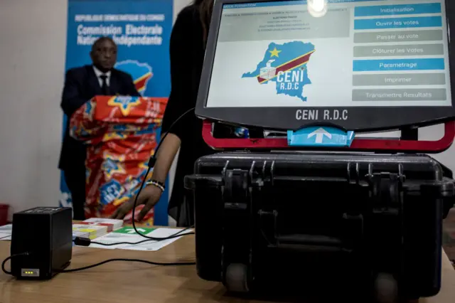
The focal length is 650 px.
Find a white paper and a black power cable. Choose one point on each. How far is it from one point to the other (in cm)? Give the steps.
White paper: pixel (138, 239), depth ≈ 154.5 cm
Black power cable: pixel (125, 259), depth ≈ 134.7 cm
Difference in the image plane ≈ 1.6 cm
Depth difference = 154.5 − 134.7 = 19.8 cm
Distance = √(difference in the image plane² + depth difference²) = √(1.6² + 19.8²) = 19.9 cm
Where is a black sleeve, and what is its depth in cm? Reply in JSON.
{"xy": [180, 78], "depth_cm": 194.8}
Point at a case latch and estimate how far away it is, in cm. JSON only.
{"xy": [386, 190], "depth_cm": 106.7}
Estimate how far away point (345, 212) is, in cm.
110.0
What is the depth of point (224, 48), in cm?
131.4
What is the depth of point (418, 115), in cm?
119.8
